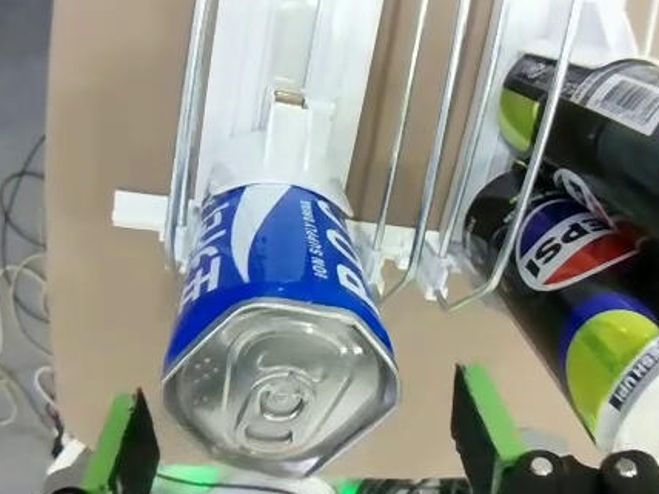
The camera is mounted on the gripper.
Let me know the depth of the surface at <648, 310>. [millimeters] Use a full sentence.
The camera sees the surface at <648, 310> at a depth of 142 mm.
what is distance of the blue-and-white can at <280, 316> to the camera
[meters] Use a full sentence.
From the lens, the blue-and-white can at <280, 316> is about 0.110 m away.
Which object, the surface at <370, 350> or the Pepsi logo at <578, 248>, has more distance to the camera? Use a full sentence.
Depth comparison of the surface at <370, 350> and the Pepsi logo at <578, 248>: the farther is the Pepsi logo at <578, 248>.
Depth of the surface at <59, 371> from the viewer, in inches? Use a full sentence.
Relative to the camera, the surface at <59, 371> sits at a depth of 10.8 in.
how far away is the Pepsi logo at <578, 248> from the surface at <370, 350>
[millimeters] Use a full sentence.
Taking depth into account, the surface at <370, 350> and the Pepsi logo at <578, 248> are 101 mm apart.
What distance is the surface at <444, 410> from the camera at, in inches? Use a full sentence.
Along the camera's viewing axis, the surface at <444, 410> is 12.5 in out.
